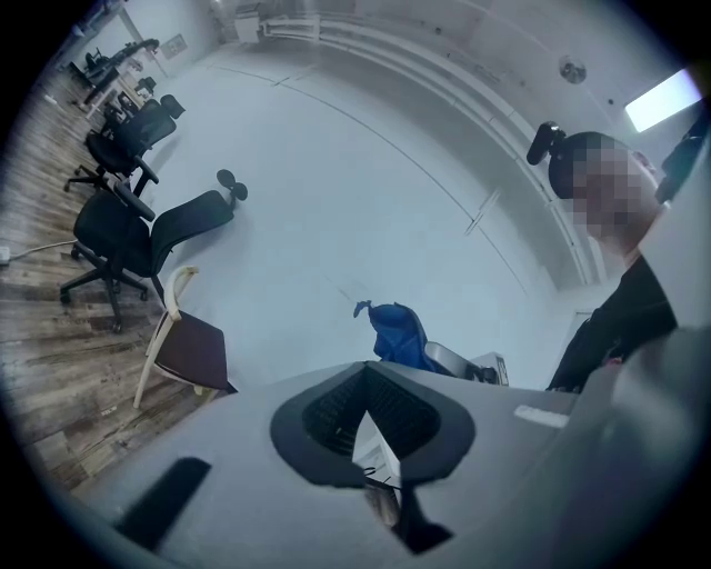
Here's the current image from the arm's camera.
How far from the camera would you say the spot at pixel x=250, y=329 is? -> 92.3 cm
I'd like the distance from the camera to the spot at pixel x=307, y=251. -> 98.8 cm
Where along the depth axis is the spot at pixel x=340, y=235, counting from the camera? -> 101.2 cm
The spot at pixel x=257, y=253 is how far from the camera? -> 95.9 cm
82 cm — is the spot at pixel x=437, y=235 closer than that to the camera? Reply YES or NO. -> NO
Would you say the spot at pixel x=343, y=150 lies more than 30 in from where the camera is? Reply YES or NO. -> YES
